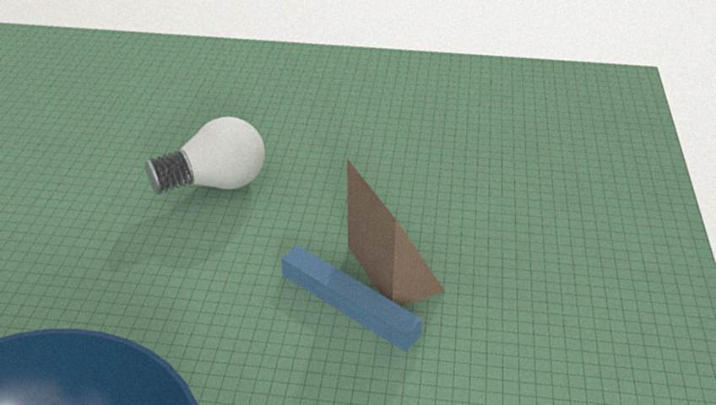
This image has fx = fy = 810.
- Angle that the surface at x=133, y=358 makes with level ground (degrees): 75
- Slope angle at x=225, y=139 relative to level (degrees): 33
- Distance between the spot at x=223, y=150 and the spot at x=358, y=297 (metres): 0.147
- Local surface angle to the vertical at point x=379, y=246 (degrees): 0
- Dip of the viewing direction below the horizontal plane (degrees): 39
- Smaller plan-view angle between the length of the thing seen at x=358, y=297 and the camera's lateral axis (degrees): 40
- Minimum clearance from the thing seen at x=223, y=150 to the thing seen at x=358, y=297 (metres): 0.076
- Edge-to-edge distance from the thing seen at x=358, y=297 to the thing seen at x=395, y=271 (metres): 0.006
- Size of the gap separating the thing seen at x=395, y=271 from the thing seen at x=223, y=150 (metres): 0.085
